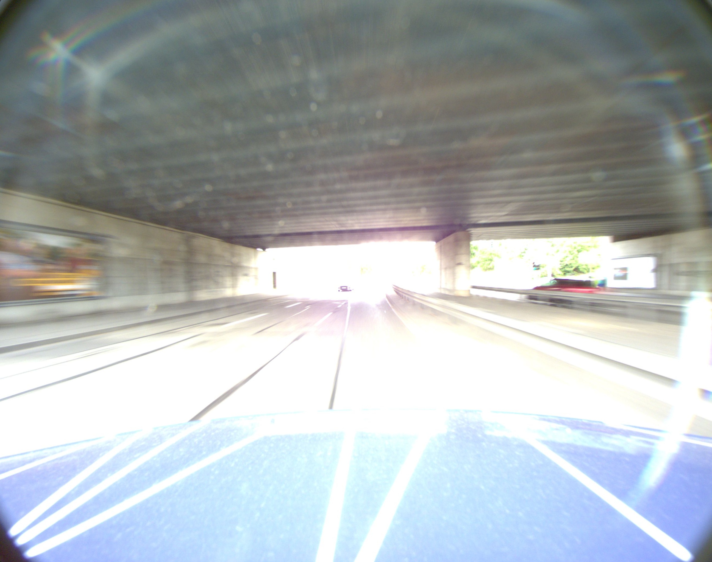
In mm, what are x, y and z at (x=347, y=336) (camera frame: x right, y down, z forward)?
(-306, 1564, 7384)

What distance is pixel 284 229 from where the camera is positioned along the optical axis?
1777 cm

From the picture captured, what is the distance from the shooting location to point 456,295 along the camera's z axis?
17.7m

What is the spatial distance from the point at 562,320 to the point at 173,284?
19.7 m

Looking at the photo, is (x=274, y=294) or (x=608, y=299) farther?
(x=274, y=294)

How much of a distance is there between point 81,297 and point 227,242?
12.9 m

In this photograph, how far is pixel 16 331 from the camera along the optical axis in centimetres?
809

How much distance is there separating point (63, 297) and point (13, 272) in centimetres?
168

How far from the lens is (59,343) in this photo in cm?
699

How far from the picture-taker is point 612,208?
43.5 feet

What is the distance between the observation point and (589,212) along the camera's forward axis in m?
13.9

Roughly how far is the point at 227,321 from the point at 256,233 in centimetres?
1033

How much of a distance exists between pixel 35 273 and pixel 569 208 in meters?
23.8

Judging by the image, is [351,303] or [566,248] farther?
[566,248]

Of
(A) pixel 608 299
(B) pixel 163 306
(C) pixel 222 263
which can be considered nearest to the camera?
(A) pixel 608 299

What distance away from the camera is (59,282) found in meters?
10.0

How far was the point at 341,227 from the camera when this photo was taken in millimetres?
17066

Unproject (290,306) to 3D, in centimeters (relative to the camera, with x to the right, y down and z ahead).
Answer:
(-439, 150, 1641)

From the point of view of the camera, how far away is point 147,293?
45.6ft

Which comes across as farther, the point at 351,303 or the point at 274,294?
the point at 274,294

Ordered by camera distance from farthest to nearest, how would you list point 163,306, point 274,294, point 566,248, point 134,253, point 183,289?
point 566,248 > point 274,294 > point 183,289 > point 163,306 > point 134,253

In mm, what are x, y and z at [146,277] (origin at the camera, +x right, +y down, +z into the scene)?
(-11690, -325, 13871)

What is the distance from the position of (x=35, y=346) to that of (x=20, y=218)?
596 cm
